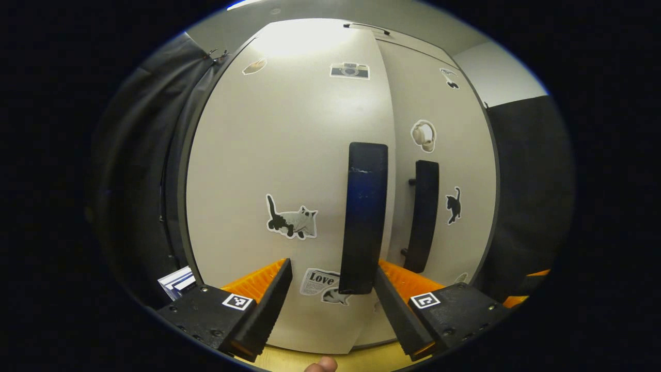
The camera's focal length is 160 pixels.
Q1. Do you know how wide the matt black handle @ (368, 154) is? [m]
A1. I'd say 0.028 metres.

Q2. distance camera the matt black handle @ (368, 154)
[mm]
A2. I'd say 115 millimetres.

